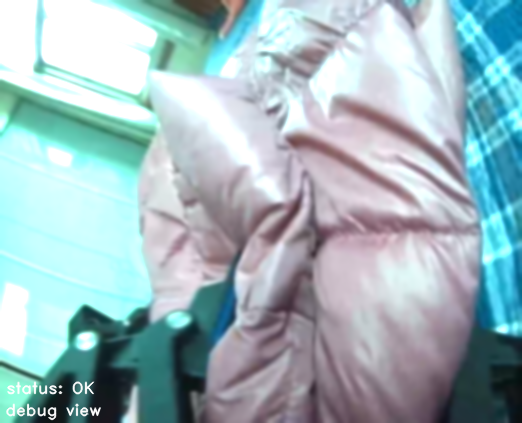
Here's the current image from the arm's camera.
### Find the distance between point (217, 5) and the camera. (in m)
1.52

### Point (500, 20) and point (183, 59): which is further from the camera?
point (183, 59)

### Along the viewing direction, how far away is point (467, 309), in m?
0.06

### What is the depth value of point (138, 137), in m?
2.46

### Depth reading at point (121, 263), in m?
2.14

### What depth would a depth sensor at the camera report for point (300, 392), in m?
0.07

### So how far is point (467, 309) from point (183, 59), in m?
2.20

